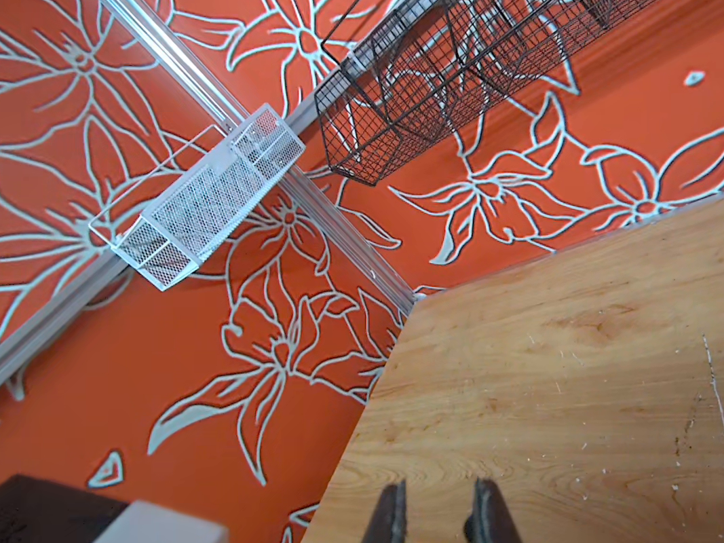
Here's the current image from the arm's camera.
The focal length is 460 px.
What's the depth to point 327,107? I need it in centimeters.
It's roughly 70.2 centimeters from the lens.

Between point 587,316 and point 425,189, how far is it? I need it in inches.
I get 13.3 inches.

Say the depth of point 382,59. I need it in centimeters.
Around 60.6 centimeters.

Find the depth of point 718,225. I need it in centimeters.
I'd say 46.0 centimeters.

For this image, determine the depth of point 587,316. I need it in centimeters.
Approximately 53.3 centimeters.

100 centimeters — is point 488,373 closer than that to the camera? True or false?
True.

